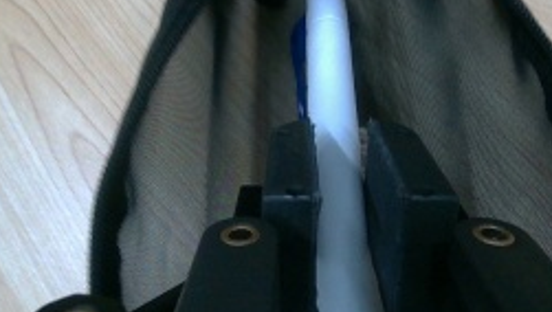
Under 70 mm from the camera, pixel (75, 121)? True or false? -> False
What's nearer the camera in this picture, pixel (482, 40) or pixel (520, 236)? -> Pixel (520, 236)
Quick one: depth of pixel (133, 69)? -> About 184 mm
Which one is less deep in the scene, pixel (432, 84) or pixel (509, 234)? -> Pixel (509, 234)
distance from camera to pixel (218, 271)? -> About 66 mm
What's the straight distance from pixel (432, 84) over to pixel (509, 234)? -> About 108 mm
